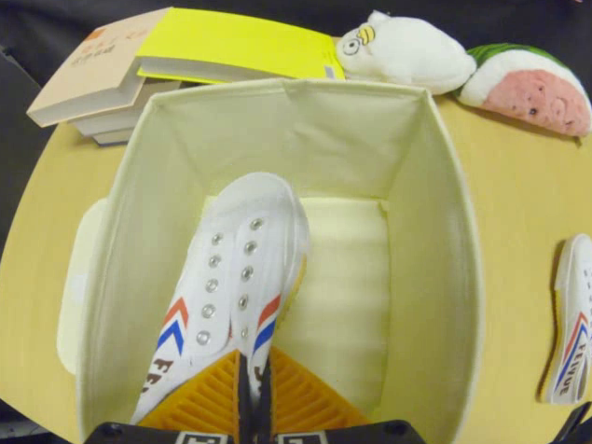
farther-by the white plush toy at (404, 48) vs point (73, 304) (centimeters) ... 4.6
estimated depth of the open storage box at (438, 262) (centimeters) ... 17.2
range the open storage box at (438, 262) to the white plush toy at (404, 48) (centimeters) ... 30.5
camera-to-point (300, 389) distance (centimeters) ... 10.1
